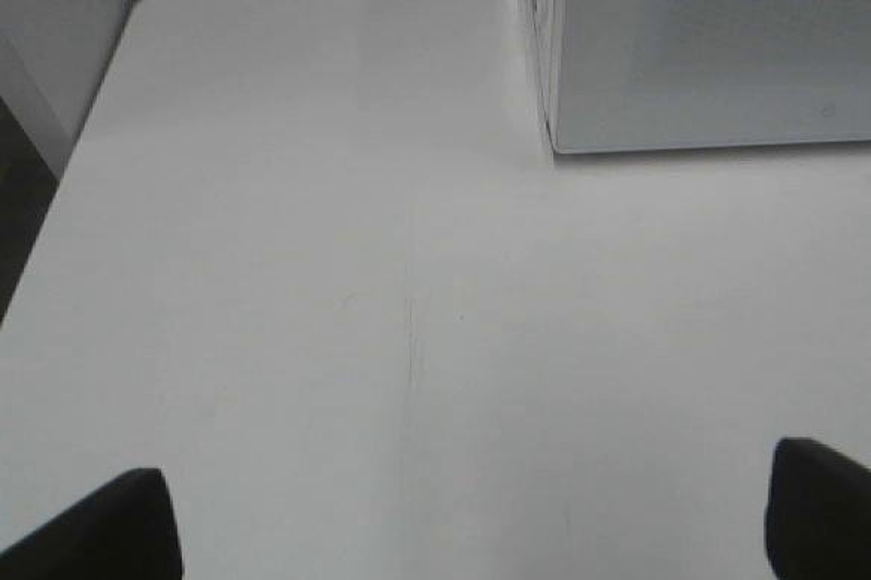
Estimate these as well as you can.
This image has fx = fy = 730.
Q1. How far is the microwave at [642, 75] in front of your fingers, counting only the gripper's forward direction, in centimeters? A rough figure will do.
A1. 35 centimeters

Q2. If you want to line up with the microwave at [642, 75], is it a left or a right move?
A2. Right

